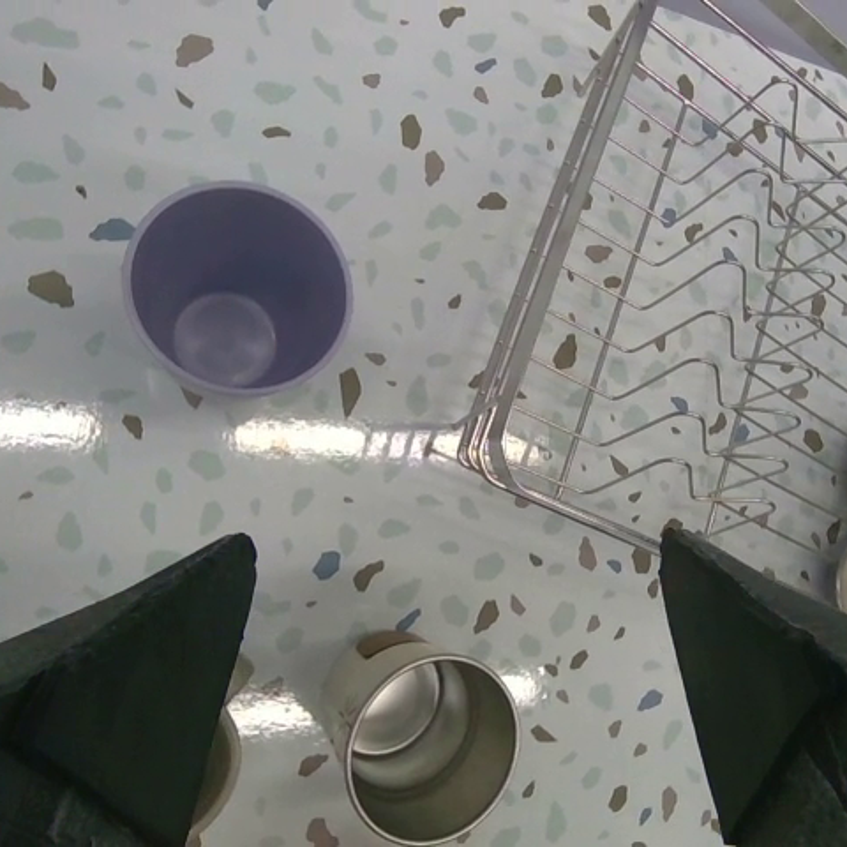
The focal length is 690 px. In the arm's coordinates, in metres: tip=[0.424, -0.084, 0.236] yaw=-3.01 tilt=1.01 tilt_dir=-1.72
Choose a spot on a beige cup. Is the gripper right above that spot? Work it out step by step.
Beige cup: at (224, 763)
Spot straight below the gripper: (299, 519)
Offset right in the picture: about -0.034 m
Offset up in the picture: about -0.098 m
Picture right, in the arm's axes = (cos(yaw), sin(yaw)) = (cos(-3.01), sin(-3.01)) = (-0.991, -0.131)
Picture up, in the arm's axes = (-sin(yaw), cos(yaw)) = (0.131, -0.991)
Move = offset right * picture right + offset up * picture up = -0.034 * (-0.991, -0.131) + (-0.098) * (0.131, -0.991) = (0.021, 0.102) m
Target = tip + move = (0.424, -0.084) + (0.021, 0.102) = (0.445, 0.018) m
Distance to move = sqrt(0.021^2 + 0.102^2) = 0.104 m
Lined up (within 0.02 m)? 0.104 >= 0.02, so no
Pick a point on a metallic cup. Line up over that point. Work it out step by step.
Metallic cup: at (420, 719)
Spot straight below the gripper: (299, 519)
Offset right in the picture: about 0.067 m
Offset up in the picture: about -0.106 m
Picture right, in the arm's axes = (cos(yaw), sin(yaw)) = (cos(-3.01), sin(-3.01)) = (-0.991, -0.131)
Picture up, in the arm's axes = (-sin(yaw), cos(yaw)) = (0.131, -0.991)
Move = offset right * picture right + offset up * picture up = 0.067 * (-0.991, -0.131) + (-0.106) * (0.131, -0.991) = (-0.080, 0.096) m
Target = tip + move = (0.424, -0.084) + (-0.080, 0.096) = (0.344, 0.012) m
Distance to move = sqrt((-0.080)^2 + 0.096^2) = 0.125 m
Lined up before the move (within 0.02 m)? 0.125 >= 0.02, so no
